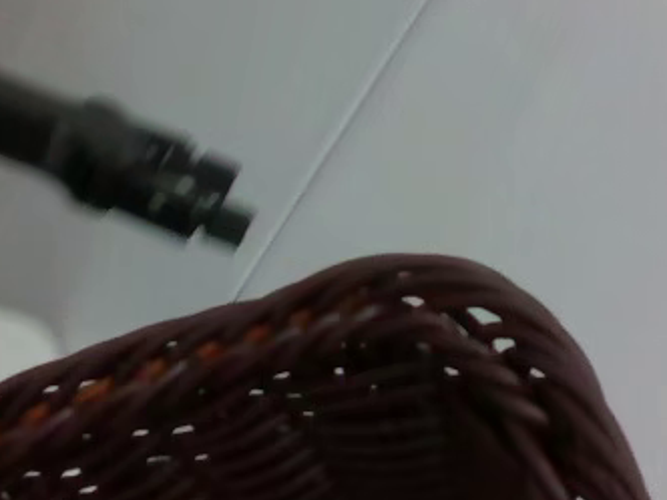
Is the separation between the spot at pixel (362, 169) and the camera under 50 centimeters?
No.
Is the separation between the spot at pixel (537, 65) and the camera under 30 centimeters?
No.
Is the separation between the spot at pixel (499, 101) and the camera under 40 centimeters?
No.
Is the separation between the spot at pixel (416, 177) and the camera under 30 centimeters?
No.
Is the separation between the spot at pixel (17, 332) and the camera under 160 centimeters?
Yes.
